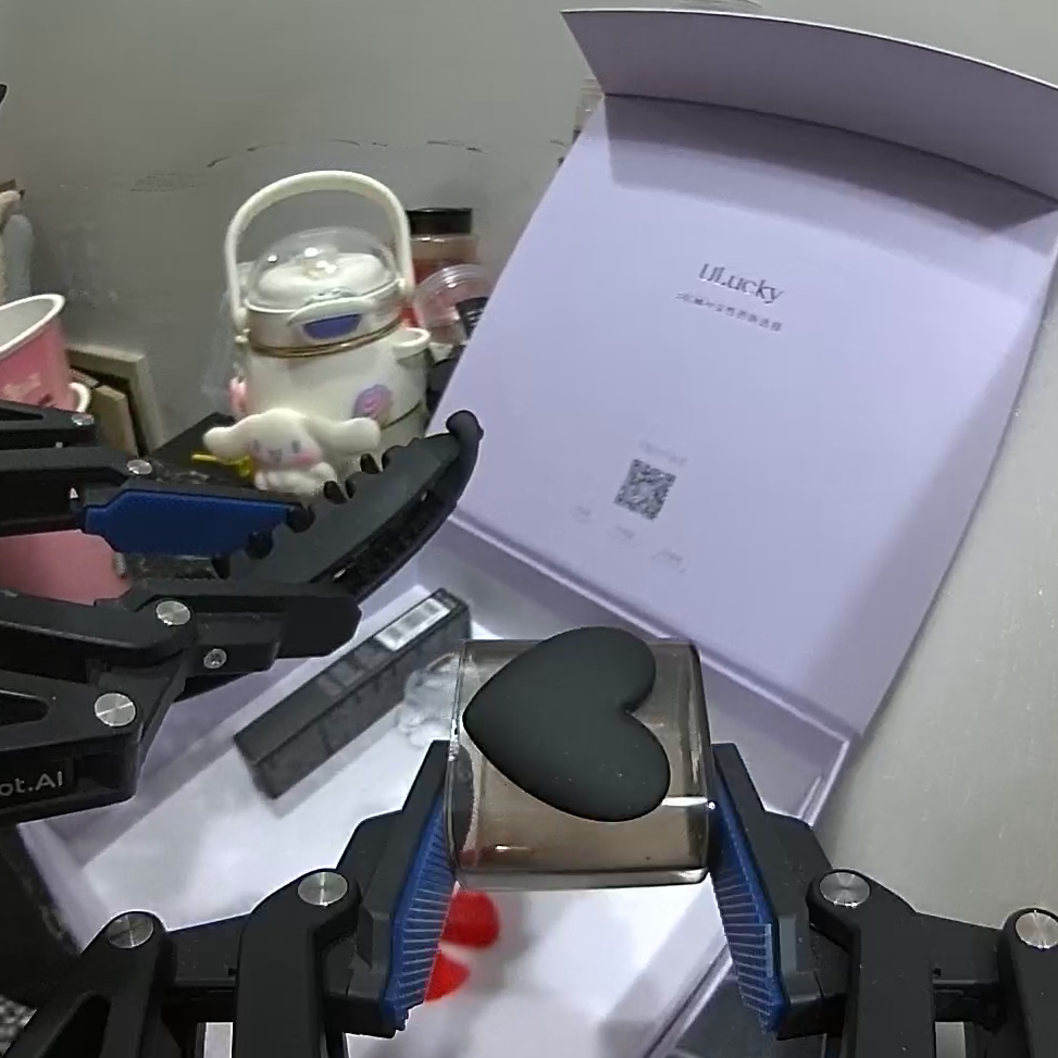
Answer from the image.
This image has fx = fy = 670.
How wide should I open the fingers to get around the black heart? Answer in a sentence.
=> Width-wise, the black heart comes in at 2.6 cm.
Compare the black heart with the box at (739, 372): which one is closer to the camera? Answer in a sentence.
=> Of the two, the black heart and the box at (739, 372), the one nearest the camera is the black heart.
